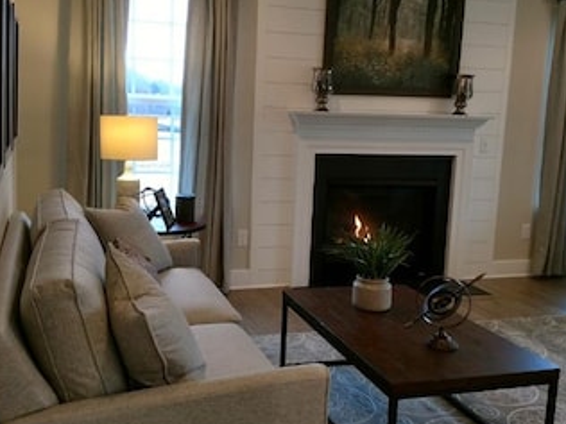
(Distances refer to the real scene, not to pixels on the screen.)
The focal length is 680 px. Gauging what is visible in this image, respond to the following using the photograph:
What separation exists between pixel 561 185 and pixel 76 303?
4817mm

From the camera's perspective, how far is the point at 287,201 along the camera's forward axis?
16.2ft

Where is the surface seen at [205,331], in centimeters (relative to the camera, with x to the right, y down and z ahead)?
(-31, 48, 272)

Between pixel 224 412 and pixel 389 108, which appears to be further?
pixel 389 108

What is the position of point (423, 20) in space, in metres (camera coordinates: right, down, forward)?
(1.04, -1.43, 5.02)

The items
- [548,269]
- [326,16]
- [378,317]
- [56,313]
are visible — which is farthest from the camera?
[548,269]

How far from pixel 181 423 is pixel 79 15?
3.15 m

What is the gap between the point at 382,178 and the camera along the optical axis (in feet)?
16.9

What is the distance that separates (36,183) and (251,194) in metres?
1.45

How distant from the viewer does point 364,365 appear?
101 inches

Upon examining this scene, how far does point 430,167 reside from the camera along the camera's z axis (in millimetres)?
5277

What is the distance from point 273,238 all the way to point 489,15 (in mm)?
2417

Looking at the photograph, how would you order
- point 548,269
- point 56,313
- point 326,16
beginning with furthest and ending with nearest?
1. point 548,269
2. point 326,16
3. point 56,313

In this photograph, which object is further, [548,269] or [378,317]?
[548,269]

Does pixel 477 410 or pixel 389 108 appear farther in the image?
pixel 389 108

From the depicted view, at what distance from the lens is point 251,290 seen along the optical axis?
4.93 m

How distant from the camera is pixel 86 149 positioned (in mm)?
4311

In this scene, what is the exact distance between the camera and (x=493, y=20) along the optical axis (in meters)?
5.26

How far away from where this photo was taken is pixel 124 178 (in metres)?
4.03

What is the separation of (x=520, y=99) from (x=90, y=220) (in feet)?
12.3

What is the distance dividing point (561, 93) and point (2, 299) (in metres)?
4.89

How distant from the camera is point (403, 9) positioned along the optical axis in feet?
16.2

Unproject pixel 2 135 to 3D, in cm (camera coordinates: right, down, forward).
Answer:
(-85, -23, 204)
